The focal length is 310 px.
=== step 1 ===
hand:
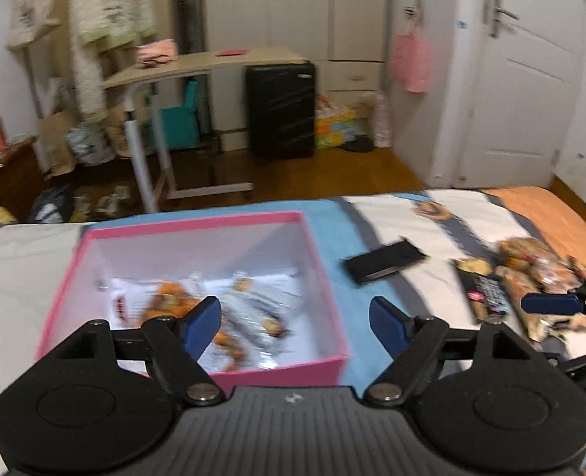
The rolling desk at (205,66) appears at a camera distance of 72 cm.
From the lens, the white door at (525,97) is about 110 cm away.
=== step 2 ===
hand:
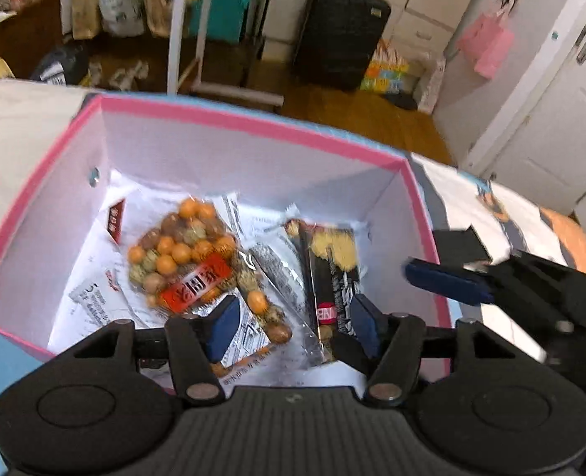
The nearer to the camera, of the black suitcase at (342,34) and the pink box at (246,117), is the pink box.
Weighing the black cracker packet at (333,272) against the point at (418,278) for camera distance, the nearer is the point at (418,278).
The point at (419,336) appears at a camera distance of 9 cm.
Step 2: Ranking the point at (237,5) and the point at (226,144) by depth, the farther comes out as the point at (237,5).
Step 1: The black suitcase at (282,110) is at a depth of 143 cm.
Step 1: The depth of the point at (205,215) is 54 cm.
